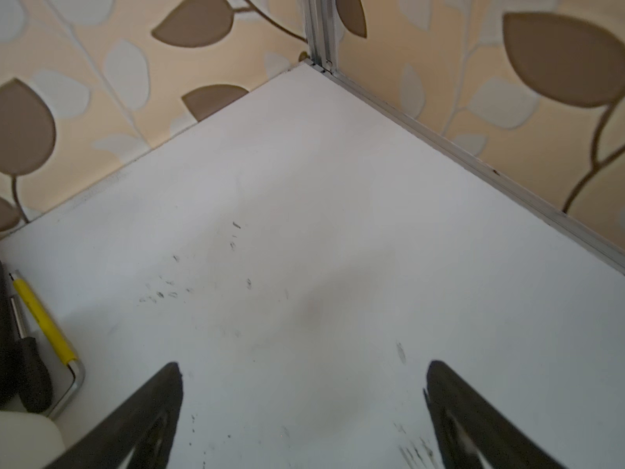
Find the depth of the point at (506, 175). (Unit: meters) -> 0.327 meters.
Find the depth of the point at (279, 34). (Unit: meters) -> 0.408 meters.
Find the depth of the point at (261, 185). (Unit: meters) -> 0.314 meters.
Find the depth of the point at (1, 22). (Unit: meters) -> 0.244 meters.
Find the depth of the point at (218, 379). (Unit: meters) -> 0.213 meters.
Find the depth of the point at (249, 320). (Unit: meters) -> 0.234 meters.
